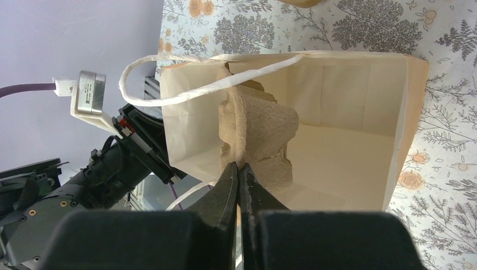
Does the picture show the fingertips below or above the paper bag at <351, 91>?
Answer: Below
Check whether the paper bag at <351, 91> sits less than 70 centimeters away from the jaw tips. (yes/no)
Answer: Yes
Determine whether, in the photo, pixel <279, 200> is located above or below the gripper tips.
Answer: Below
